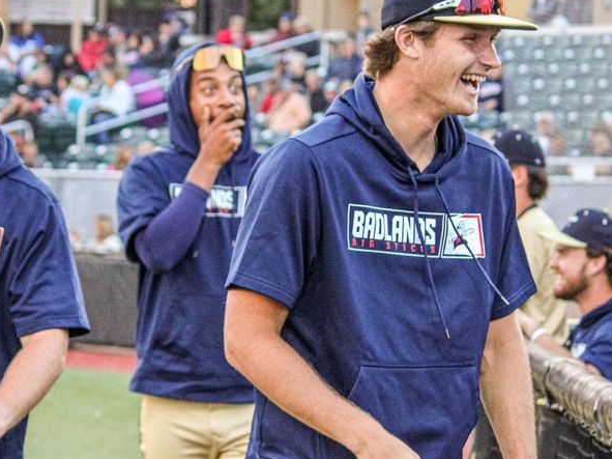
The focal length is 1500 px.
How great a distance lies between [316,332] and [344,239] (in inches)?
8.2

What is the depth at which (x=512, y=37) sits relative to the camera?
21.1 metres

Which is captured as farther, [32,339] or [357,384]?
[32,339]

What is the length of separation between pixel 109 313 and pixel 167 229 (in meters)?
11.4

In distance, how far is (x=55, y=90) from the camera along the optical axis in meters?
24.4

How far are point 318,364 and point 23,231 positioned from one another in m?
1.07

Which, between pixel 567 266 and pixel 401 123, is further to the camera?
pixel 567 266

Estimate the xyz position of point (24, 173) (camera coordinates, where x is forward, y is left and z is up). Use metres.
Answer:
(4.08, 0.77, 0.15)

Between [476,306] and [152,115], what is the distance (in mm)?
19244

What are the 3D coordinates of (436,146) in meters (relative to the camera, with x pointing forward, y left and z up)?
(3.44, -0.30, 0.19)

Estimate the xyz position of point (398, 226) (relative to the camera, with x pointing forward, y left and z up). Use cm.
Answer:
(326, -20, 1)

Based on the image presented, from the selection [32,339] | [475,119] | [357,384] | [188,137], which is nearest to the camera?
[357,384]

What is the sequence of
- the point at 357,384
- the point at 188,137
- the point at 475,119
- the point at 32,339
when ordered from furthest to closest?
the point at 475,119 → the point at 188,137 → the point at 32,339 → the point at 357,384

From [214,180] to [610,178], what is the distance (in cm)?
1068

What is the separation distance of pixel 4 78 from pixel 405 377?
71.6ft

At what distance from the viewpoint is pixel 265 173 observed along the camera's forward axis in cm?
324

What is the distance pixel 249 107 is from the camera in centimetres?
558

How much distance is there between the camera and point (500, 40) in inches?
833

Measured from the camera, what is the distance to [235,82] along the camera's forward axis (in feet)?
17.4

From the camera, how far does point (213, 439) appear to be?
16.7 ft

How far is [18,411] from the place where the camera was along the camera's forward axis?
3712 mm

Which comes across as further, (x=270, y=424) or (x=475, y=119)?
(x=475, y=119)

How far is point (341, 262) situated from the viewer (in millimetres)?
3189
